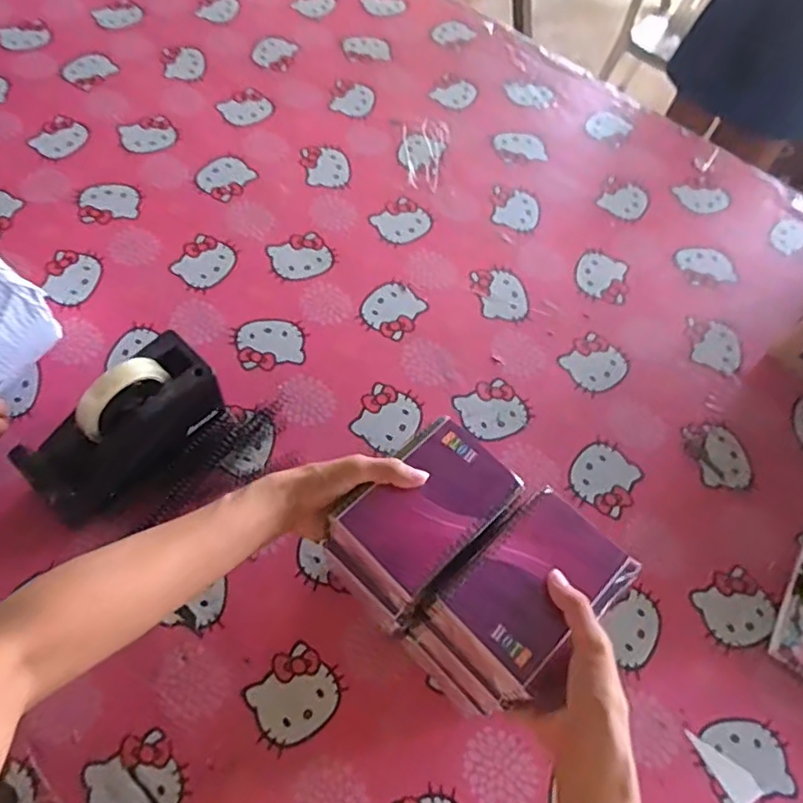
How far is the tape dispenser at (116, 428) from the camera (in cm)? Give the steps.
Edge pixels: (41, 496), (205, 361)
Physical size ≈ 21.2 cm
Size in pixels = √((205 - 41)² + (496 - 361)²) = 212 px
Focal length ≈ 610 px
Distance from the camera = focal length × physical size / size in pixels = 610 × 21.2 / 212 = 61.0 cm
